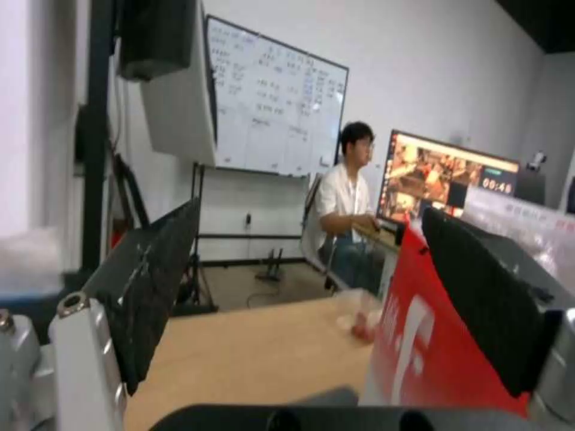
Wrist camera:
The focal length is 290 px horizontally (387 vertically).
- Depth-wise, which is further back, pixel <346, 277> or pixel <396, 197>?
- Pixel <346, 277>
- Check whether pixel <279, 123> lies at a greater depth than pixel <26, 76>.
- Yes
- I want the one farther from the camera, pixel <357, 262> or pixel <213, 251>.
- Pixel <213, 251>
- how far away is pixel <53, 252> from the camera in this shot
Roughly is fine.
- 43 centimetres
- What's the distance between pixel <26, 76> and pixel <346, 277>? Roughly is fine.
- 194 centimetres
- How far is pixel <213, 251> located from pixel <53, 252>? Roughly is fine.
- 277 centimetres
